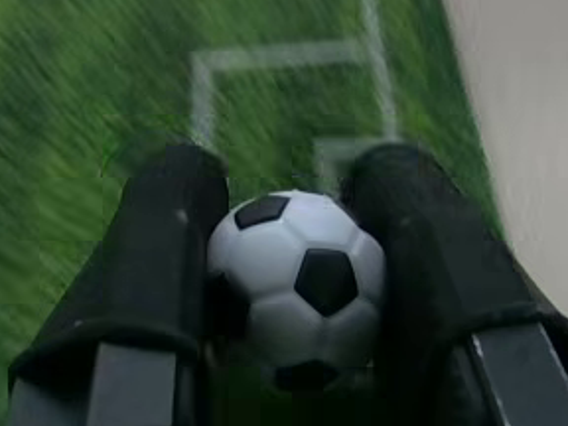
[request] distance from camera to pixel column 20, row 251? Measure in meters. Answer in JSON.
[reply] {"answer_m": 0.111}
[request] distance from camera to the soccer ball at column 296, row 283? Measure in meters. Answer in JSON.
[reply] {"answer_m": 0.078}
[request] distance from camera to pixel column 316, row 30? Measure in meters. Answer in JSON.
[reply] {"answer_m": 0.133}
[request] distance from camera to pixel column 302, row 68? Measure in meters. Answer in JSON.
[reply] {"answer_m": 0.128}
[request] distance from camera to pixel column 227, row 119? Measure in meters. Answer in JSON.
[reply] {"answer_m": 0.122}
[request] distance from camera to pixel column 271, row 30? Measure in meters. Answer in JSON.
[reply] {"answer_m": 0.133}
